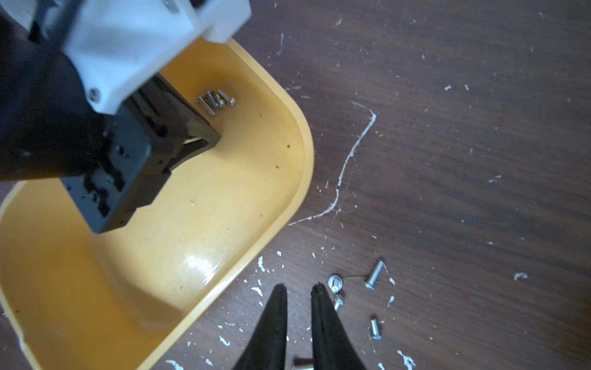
pointing line of jaws within 50 millimetres of the screw near <378, 266>

no

Quick check: fingertips to the screw near <378, 266>, along the approach axis, how far (mm)? Roughly is fine. Digits only.

61

